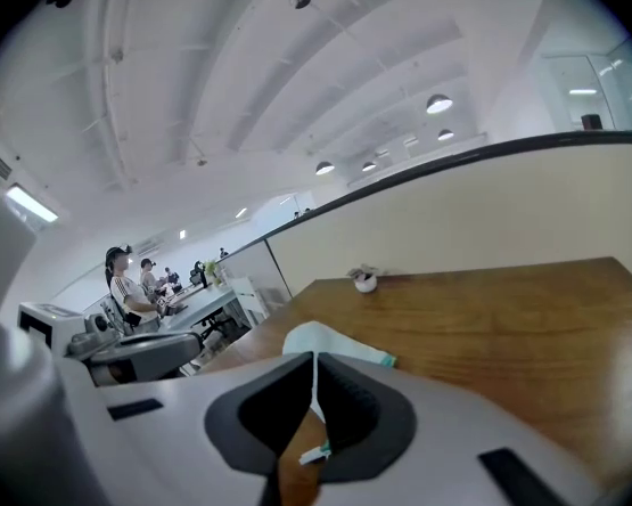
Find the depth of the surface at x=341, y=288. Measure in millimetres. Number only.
567
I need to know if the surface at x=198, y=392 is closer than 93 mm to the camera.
Yes
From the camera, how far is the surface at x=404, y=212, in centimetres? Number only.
41.5
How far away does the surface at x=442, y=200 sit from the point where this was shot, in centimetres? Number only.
34.3
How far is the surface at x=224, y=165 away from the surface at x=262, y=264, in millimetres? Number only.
3802
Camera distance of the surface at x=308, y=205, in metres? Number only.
5.641
